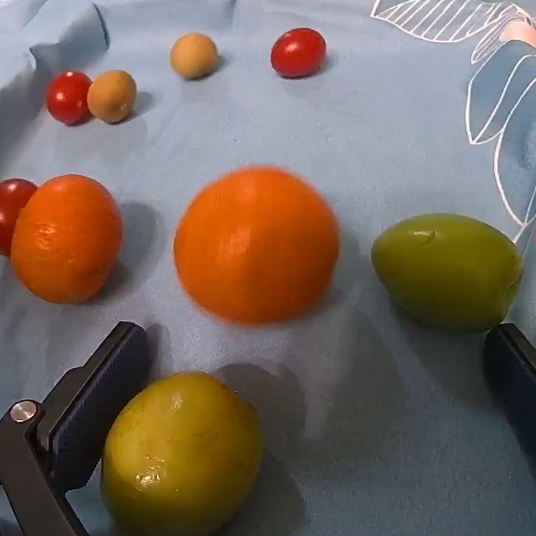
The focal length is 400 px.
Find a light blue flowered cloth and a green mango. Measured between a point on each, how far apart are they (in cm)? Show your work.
Light blue flowered cloth: pixel (502, 85), depth ≈ 17.5 cm
Green mango: pixel (448, 269), depth ≈ 9.7 cm
Gap in the image plane ≈ 9.7 cm
Depth gap = 17.5 - 9.7 = 7.8 cm
Total distance = √(gap in the image plane² + depth gap²) = √(9.7² + 7.8²) = 12.4 cm
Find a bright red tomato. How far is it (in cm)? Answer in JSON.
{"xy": [298, 54], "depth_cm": 19.0}
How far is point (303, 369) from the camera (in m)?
0.106
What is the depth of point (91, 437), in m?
0.067
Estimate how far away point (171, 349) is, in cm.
10.9
